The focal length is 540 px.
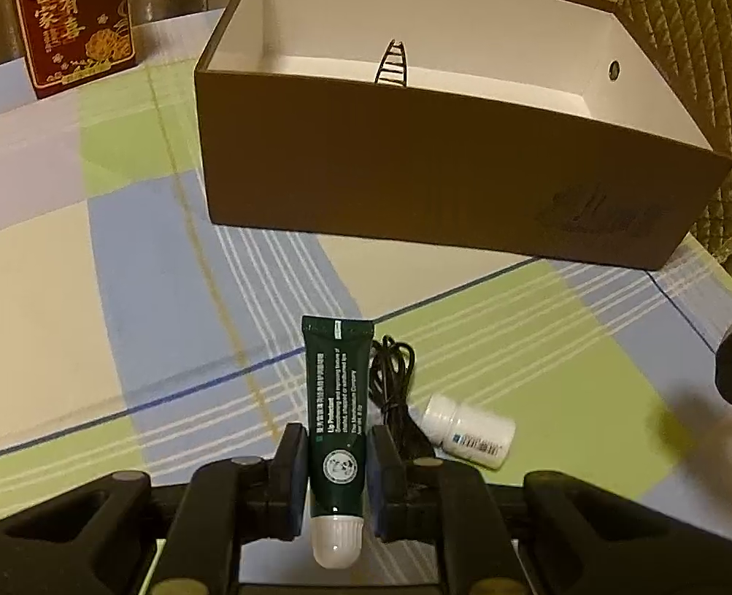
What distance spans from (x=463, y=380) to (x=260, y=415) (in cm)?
11.5

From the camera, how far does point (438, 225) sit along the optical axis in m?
0.349

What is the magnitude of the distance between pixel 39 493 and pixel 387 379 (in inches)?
7.68

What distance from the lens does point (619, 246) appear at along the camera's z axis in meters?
0.359

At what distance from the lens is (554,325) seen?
33.7 cm

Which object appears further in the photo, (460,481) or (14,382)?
(14,382)

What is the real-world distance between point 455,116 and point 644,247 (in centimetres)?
18.4

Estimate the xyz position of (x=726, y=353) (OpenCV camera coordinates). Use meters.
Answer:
(0.163, 0.024, 0.206)

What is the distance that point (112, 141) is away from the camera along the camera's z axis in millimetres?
393

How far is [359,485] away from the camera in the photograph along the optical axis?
145 millimetres

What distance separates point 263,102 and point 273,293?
113 millimetres

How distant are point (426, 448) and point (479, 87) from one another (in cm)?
38.0

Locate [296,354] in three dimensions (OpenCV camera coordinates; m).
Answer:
(-0.039, 0.032, 0.302)

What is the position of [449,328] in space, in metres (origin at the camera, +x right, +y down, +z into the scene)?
(0.050, 0.018, 0.327)

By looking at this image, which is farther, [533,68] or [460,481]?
[533,68]

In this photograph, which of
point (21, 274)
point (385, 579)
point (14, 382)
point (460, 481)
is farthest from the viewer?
point (21, 274)

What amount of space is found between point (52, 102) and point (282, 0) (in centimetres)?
23.3

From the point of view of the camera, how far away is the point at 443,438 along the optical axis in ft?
0.859

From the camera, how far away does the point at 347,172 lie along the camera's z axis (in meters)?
0.314

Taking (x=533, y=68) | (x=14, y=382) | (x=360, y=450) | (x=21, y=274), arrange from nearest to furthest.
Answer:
1. (x=360, y=450)
2. (x=14, y=382)
3. (x=21, y=274)
4. (x=533, y=68)

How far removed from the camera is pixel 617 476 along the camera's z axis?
27.6 centimetres

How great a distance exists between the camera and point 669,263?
0.391 metres
